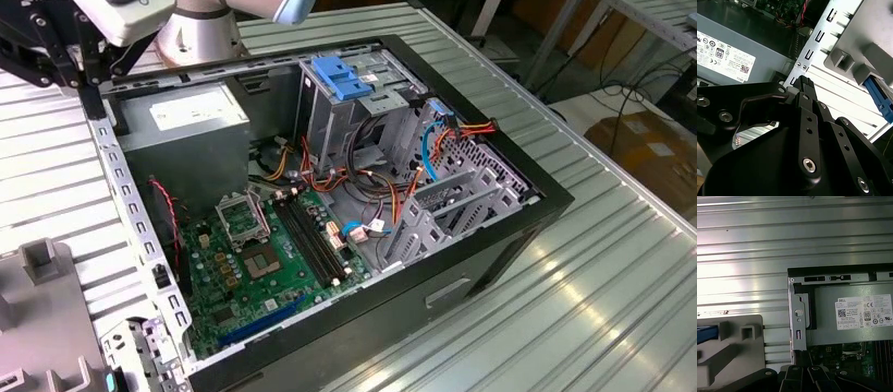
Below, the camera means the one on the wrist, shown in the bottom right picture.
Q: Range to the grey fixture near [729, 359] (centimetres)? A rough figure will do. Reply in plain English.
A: Relative to the camera, the grey fixture near [729, 359] sits at a depth of 32 cm.
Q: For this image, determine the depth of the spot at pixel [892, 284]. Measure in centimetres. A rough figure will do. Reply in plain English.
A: The spot at pixel [892, 284] appears at a camera distance of 22 cm.
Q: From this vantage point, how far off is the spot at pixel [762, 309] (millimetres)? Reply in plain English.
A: The range from the camera to the spot at pixel [762, 309] is 371 mm.
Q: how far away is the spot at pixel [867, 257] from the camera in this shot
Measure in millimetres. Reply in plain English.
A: Seen from the camera, the spot at pixel [867, 257] lies at a depth of 389 mm.
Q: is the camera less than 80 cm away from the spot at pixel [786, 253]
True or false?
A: true
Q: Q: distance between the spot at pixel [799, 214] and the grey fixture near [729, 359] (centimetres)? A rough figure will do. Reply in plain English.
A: distance from the spot at pixel [799, 214] to the grey fixture near [729, 359] is roughly 36 cm
